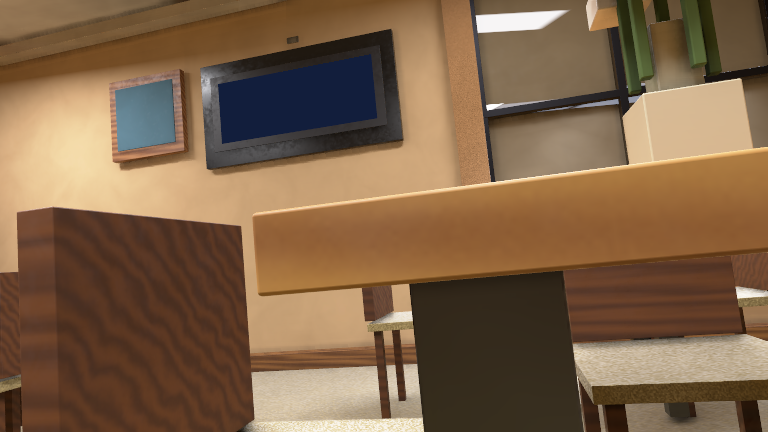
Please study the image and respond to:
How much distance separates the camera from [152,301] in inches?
26.46

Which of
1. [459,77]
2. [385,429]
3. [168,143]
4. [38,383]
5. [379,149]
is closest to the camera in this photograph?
[38,383]

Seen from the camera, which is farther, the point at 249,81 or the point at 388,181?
the point at 249,81

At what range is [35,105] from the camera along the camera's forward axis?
4596 millimetres

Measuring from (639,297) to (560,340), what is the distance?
1.234 meters

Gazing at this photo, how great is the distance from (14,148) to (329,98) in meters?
3.111

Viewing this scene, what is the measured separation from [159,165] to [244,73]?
108.4cm

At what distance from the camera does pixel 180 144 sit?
162.46 inches

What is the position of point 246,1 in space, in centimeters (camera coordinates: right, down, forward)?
(-111.0, -173.1, 402.9)

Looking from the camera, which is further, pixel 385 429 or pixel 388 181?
pixel 388 181

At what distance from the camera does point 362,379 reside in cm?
317.3

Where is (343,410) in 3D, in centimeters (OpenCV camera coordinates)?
(-20.5, 98.3, 252.3)

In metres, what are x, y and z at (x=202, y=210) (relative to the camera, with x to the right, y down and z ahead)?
(-1.496, -0.045, 4.114)

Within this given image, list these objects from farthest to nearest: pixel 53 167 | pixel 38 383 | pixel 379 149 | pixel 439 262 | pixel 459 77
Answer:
pixel 53 167
pixel 379 149
pixel 459 77
pixel 38 383
pixel 439 262

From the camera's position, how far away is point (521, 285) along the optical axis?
224mm

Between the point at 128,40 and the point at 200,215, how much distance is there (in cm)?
173.9

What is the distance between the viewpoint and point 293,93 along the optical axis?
391.2cm

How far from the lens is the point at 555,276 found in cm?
22.1

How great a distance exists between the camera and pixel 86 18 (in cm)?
428.8

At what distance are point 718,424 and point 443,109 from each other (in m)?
2.549

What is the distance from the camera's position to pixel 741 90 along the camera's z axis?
0.486 metres

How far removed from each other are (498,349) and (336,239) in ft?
0.297

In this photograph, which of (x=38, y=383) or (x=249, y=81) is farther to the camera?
(x=249, y=81)
